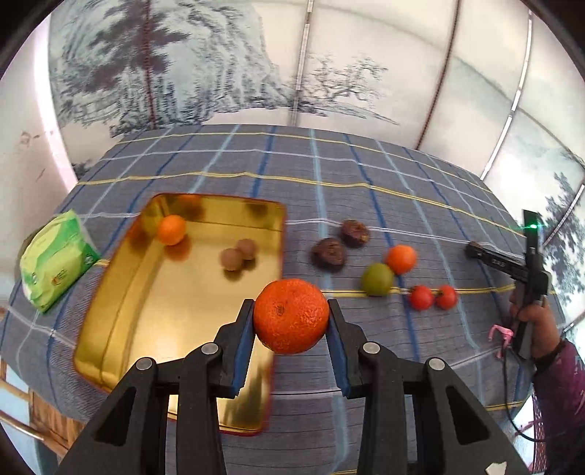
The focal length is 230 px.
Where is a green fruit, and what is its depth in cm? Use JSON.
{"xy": [377, 278], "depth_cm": 23.1}
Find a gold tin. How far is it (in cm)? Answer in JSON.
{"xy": [121, 311], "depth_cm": 19.1}
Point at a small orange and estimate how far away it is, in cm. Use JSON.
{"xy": [171, 229], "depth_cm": 24.1}
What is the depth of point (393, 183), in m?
0.435
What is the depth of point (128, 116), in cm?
53.3
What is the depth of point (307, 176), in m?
0.402
